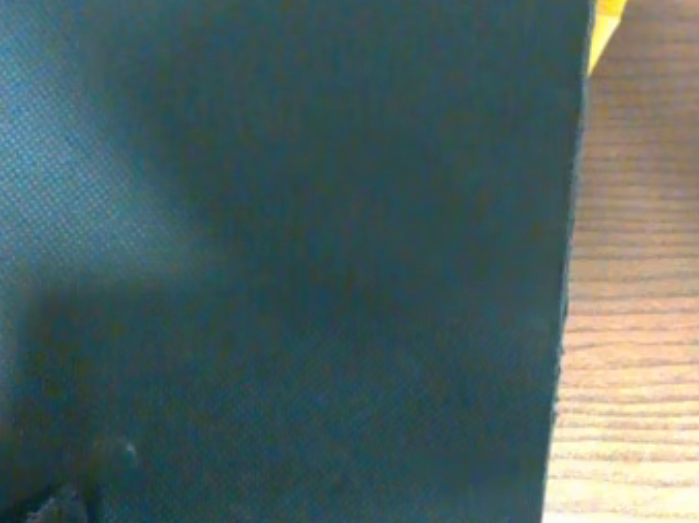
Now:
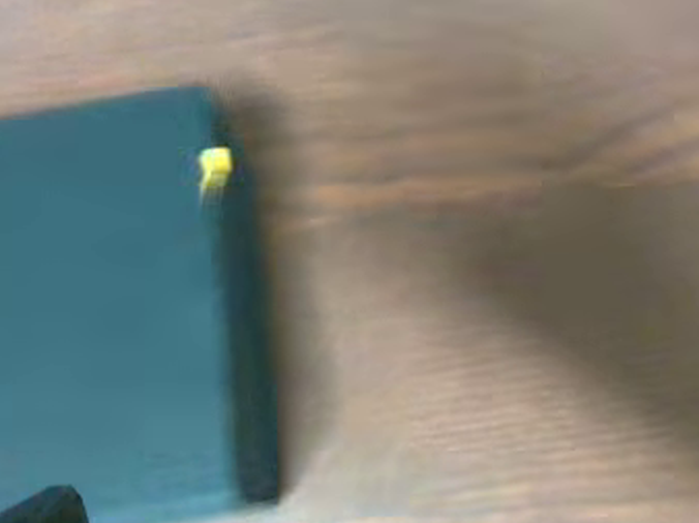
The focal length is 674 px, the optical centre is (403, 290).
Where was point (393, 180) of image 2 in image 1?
out of view
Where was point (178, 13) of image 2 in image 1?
out of view
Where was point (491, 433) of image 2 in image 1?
out of view
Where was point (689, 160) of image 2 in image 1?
out of view
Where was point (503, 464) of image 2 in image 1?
out of view
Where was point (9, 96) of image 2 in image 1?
out of view
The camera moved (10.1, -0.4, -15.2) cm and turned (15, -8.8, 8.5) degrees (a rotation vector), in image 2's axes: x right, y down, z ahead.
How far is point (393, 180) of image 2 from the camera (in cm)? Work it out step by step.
In image 1: out of view, so can't triangulate
Estimated depth ≈ 37.2 cm
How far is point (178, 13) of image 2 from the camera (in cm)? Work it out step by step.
In image 1: out of view, so can't triangulate
Estimated depth ≈ 41.4 cm
